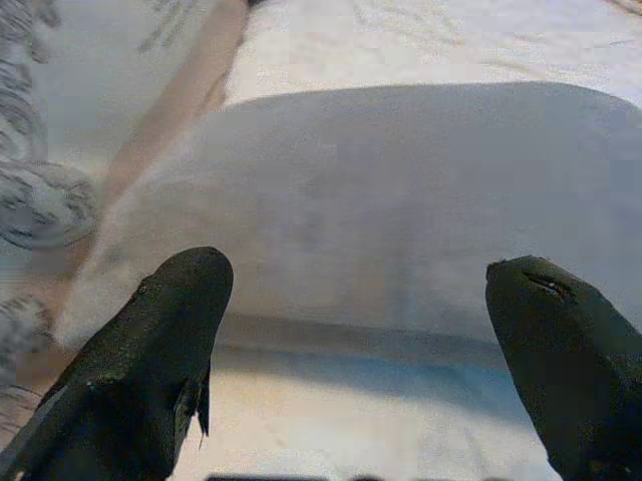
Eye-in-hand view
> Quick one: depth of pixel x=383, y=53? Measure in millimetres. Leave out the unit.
701
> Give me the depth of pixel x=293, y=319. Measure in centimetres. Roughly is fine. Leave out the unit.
22
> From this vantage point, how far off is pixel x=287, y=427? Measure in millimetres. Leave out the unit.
290
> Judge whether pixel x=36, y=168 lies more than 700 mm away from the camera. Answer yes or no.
No.
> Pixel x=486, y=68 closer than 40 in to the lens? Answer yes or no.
Yes.
